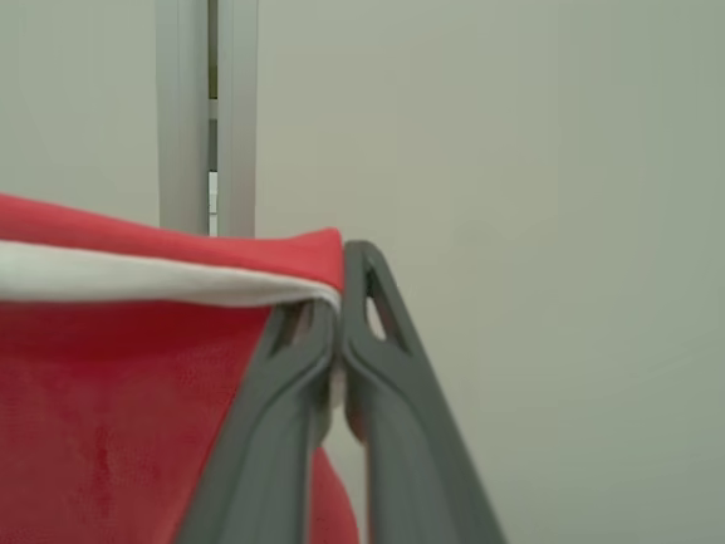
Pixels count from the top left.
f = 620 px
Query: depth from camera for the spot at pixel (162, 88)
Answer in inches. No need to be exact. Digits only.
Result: 18
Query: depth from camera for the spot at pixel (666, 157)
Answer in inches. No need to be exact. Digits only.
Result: 17
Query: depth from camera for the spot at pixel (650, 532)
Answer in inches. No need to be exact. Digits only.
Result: 19
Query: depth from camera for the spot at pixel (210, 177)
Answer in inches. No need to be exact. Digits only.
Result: 19
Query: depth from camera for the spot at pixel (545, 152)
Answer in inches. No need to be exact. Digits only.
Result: 17
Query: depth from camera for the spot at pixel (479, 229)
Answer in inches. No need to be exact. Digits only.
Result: 18
